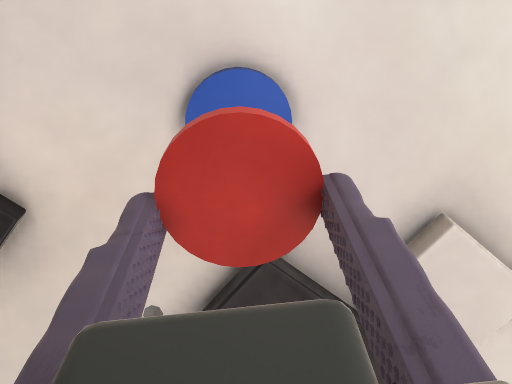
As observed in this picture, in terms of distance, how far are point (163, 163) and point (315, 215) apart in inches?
2.25

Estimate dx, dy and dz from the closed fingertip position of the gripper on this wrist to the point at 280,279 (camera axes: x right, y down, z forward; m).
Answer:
(0.021, 0.051, 0.115)

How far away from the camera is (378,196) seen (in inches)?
11.12

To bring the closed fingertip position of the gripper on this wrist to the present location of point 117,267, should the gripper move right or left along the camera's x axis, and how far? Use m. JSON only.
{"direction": "left", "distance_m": 0.032}

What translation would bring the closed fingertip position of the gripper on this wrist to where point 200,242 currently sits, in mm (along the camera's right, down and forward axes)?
(-15, 14, -3)

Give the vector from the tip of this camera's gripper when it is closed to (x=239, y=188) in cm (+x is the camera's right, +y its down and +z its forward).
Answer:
(0.0, -0.5, -1.1)

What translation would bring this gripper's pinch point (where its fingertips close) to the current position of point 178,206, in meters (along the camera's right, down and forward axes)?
(-0.022, 0.001, -0.009)

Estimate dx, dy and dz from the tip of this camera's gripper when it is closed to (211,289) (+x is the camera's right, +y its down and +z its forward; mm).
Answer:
(-25, 62, 138)

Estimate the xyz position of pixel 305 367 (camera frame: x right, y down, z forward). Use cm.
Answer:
(0.5, 1.6, 4.1)

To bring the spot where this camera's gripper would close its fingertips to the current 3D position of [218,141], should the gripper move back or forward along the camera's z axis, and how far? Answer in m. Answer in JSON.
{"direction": "back", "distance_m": 0.019}

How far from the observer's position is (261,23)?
23.8cm

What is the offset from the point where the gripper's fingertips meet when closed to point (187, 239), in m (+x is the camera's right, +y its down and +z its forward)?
(-0.020, 0.013, -0.004)

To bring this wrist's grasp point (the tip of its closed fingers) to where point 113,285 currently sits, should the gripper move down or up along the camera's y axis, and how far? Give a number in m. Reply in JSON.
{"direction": "down", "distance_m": 0.019}

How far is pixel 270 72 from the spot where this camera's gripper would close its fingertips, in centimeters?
10.7

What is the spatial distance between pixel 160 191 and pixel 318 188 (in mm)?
56

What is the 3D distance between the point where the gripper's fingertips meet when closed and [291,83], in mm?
108

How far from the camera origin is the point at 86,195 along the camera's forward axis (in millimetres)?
274

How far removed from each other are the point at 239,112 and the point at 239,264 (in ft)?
0.192

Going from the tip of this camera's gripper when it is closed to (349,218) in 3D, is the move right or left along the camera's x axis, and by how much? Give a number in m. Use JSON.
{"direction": "right", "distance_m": 0.033}

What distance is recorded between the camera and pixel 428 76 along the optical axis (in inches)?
9.95
